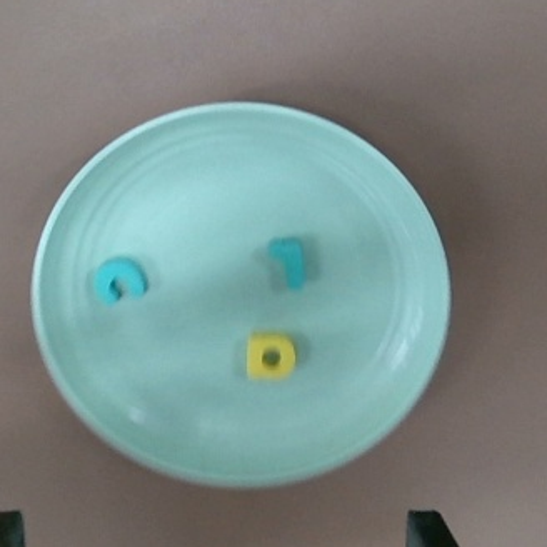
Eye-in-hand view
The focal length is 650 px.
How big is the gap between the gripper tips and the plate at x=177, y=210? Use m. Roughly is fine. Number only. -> 0.18
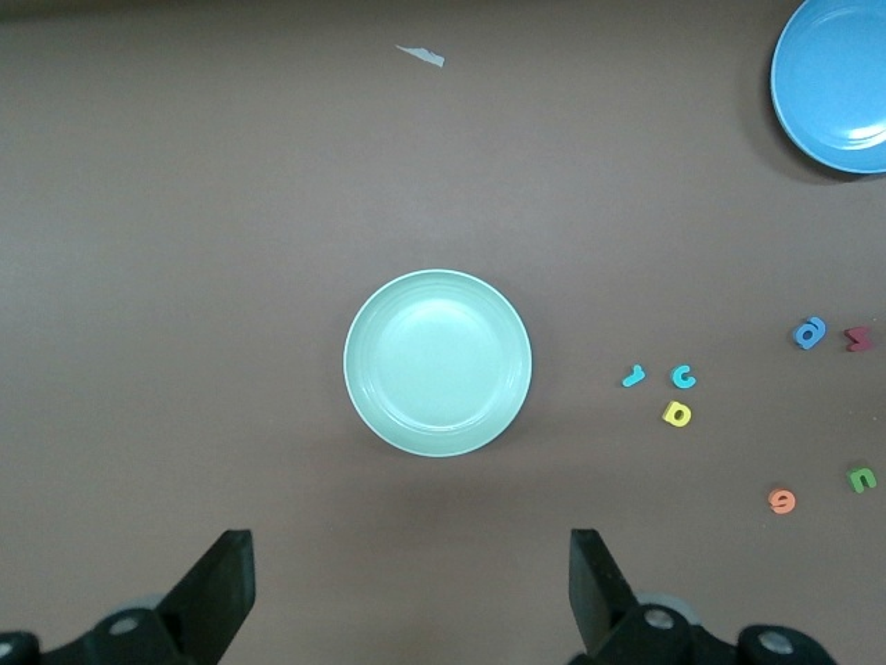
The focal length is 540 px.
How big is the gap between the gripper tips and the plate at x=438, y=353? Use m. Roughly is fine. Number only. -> 0.42
